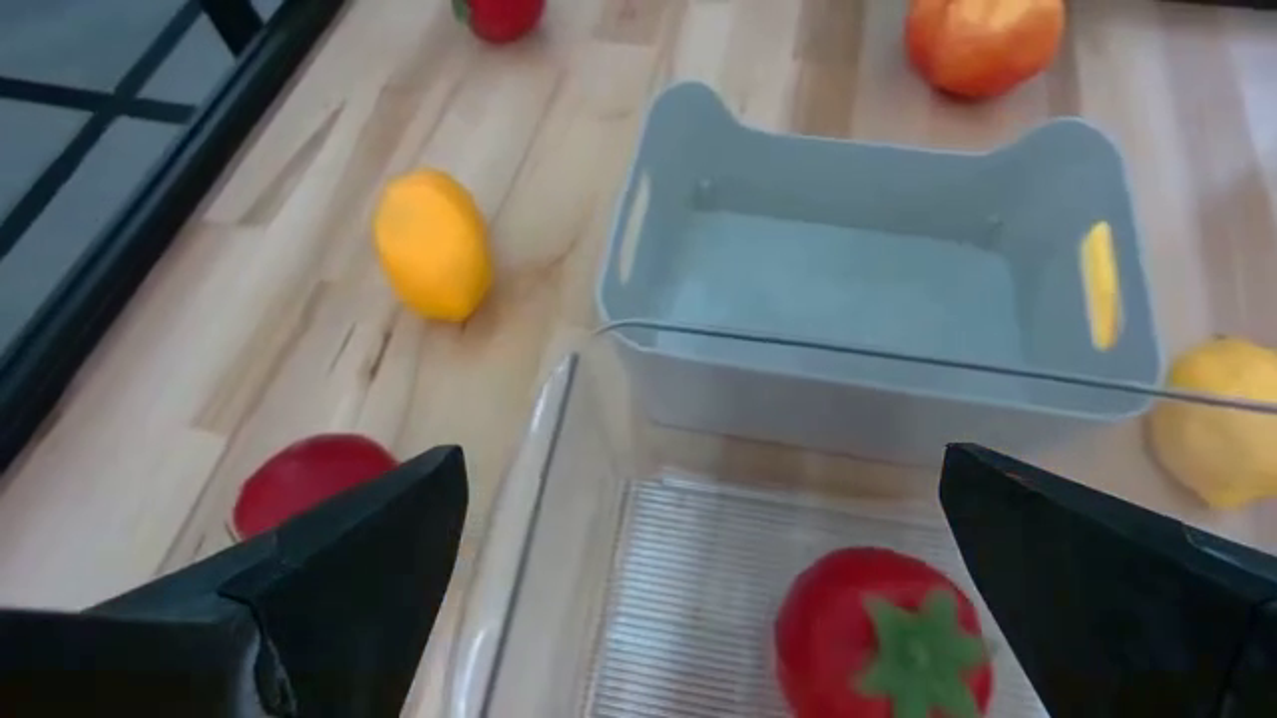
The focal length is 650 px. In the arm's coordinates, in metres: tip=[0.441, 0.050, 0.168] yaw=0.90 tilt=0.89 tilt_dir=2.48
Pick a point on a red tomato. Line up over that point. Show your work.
Red tomato: at (886, 637)
Where the gripper would land: (683, 635)
Offset right in the image ≈ 0.059 m
Offset up in the image ≈ -0.010 m
Image right, in the arm's axes = (cos(yaw), sin(yaw)) = (cos(0.90), sin(0.90)) = (0.622, 0.783)
Image up, in the arm's axes = (-sin(yaw), cos(yaw)) = (-0.783, 0.622)
Move = offset right × image right + offset up × image up = 0.059 × (0.622, 0.783) + (-0.010) × (-0.783, 0.622) = (0.045, 0.040) m
New position = tip + move = (0.441, 0.050) + (0.045, 0.040) = (0.486, 0.090) m
Distance to move = √(0.045² + 0.040²) = 0.060 m
Lined up already (within 0.02 m)? 0.060 ≥ 0.02, so no
